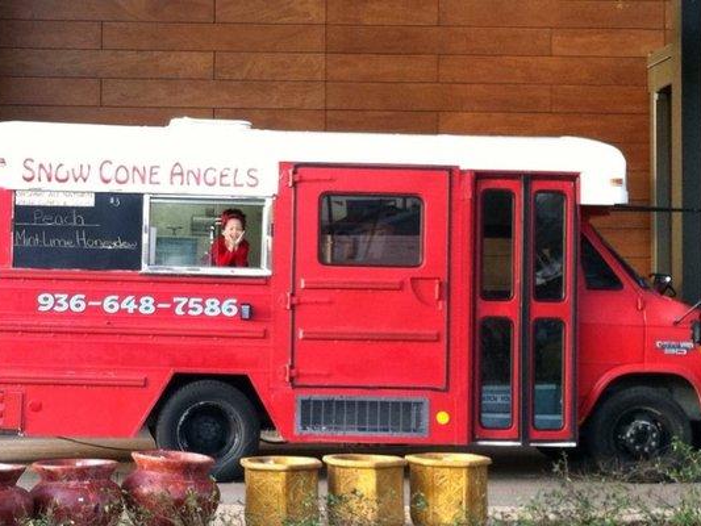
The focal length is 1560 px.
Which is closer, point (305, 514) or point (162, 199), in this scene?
point (305, 514)

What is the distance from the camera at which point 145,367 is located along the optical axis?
41.0 ft

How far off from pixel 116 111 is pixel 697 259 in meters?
7.25

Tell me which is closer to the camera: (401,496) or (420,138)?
(401,496)

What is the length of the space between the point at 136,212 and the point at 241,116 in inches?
279

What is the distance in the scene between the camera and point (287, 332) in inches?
496

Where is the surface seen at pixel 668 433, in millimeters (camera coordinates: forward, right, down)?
(13059, 2657, 1422)

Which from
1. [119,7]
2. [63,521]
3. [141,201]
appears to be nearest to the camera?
[63,521]

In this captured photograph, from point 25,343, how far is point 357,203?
2879 mm

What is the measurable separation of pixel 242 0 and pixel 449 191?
7.54m

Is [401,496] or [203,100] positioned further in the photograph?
[203,100]

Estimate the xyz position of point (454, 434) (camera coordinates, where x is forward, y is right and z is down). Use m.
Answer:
(12.56, 0.83, 1.38)

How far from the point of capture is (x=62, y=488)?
8688 millimetres

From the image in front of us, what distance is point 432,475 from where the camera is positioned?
954 cm

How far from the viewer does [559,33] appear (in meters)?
19.7

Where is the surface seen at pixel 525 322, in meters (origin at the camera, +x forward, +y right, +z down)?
(12.73, 1.42, 0.49)

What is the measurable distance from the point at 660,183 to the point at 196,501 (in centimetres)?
1205

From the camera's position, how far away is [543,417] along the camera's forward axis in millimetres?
12734

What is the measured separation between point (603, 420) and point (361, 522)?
4.47 meters

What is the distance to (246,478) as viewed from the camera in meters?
9.41

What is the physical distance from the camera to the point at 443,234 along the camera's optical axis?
41.6ft

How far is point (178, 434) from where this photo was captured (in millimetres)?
12587

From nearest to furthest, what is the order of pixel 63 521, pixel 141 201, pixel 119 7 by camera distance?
pixel 63 521 < pixel 141 201 < pixel 119 7
